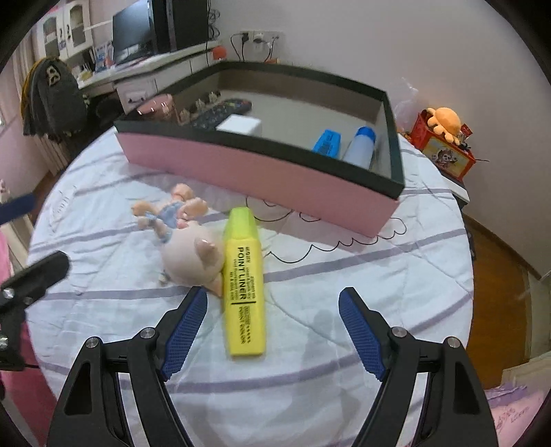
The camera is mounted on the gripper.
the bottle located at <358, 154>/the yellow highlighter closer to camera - the yellow highlighter
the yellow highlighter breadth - 24 mm
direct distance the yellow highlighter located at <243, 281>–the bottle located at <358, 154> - 155 mm
